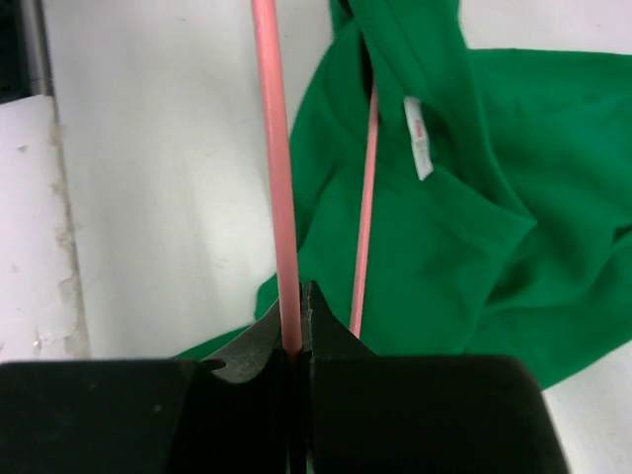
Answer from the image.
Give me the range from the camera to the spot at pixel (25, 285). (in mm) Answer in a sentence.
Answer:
The depth is 263 mm.
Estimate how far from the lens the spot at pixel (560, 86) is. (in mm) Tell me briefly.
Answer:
About 288 mm from the camera.
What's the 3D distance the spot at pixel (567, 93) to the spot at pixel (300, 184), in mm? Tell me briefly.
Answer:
Looks like 208 mm.
